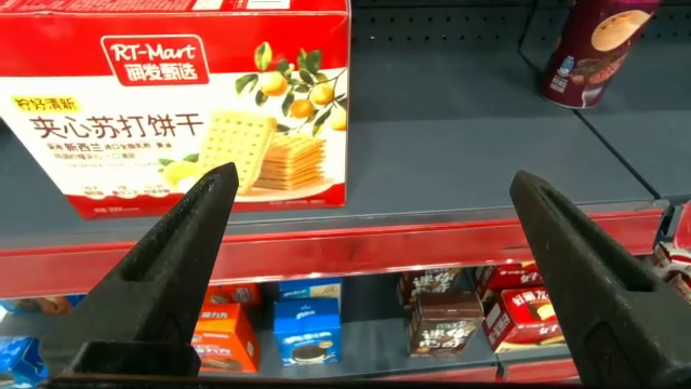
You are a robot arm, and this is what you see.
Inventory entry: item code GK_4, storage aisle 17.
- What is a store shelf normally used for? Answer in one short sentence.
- It is used to hold and display products for shoppers.
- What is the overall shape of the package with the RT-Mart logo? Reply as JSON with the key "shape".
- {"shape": "rectangular box"}
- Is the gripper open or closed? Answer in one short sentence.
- The gripper is open.
- Next: the red cracker box at (177, 103) or the spot at (96, 257), which is closer to the camera?
- The red cracker box at (177, 103) is closer to the camera.
- Camera-to-spot at (618, 231) range? Round it.
- The depth is 29 cm.
- Quick one: depth of the standing can at (589, 49)? Round it.
- I'd estimate 34 cm.
- Would you say the spot at (111, 25) lies more than 36 cm from where the camera is? Answer yes or no.
- No.
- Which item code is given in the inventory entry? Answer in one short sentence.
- The item code is GK_4.
